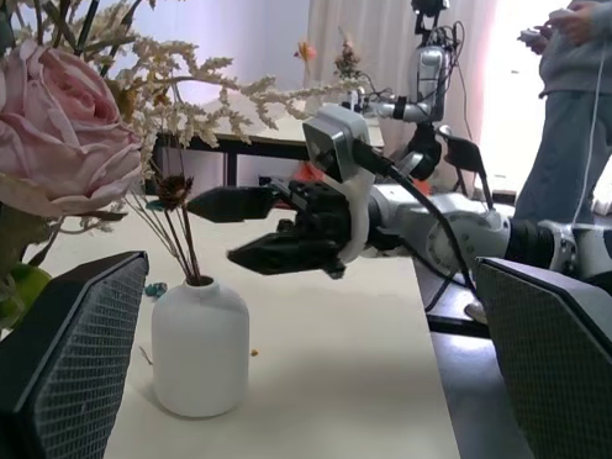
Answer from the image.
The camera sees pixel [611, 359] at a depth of 7 cm.
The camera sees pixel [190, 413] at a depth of 35 cm.
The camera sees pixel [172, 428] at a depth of 34 cm.
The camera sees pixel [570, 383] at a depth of 7 cm.
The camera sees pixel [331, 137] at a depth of 33 cm.
